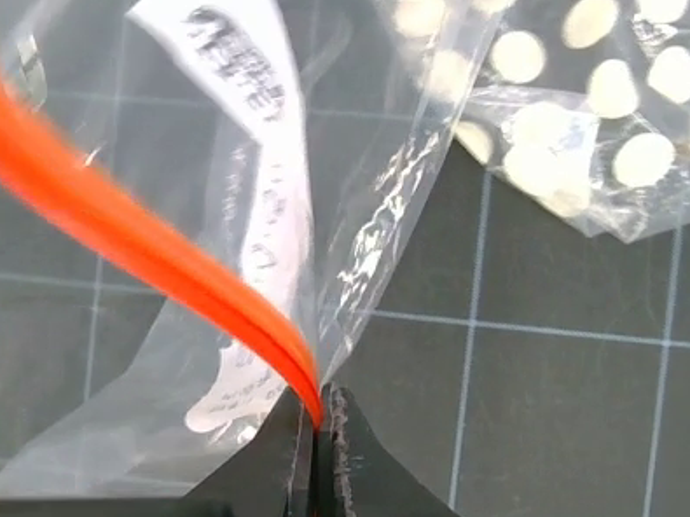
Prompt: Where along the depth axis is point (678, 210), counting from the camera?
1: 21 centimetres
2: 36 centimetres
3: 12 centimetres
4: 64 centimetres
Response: 2

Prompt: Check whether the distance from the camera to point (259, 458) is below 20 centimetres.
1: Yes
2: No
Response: 1

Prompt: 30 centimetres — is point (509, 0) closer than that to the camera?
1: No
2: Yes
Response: 1

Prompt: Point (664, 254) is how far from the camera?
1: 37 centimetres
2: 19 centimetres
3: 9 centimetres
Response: 1

